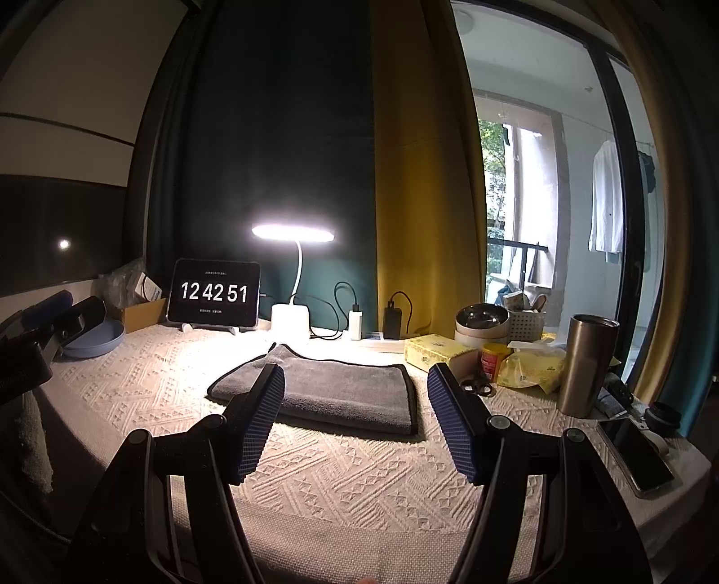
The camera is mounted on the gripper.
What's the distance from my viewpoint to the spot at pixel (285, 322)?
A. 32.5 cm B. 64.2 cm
B. 64.2 cm
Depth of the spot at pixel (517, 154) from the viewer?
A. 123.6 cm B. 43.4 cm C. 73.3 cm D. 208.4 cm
D. 208.4 cm
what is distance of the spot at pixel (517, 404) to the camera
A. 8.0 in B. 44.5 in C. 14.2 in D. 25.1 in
C. 14.2 in
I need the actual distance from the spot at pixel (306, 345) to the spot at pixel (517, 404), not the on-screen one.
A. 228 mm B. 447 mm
B. 447 mm
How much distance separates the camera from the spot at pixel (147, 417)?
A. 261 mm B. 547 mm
A. 261 mm
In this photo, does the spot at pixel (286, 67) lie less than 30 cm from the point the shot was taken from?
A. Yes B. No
B. No
